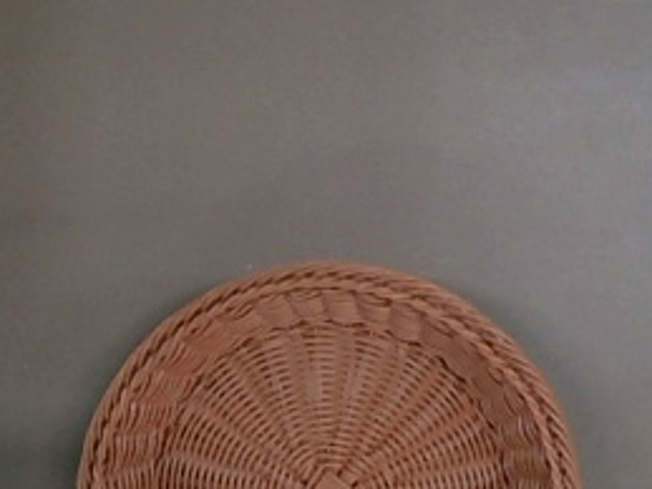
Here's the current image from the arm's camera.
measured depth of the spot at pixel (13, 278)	62.0 cm
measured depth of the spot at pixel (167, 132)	61.6 cm
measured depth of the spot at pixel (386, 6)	60.9 cm
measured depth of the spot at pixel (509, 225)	60.4 cm
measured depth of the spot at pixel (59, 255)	61.9 cm
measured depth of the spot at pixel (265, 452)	60.1 cm
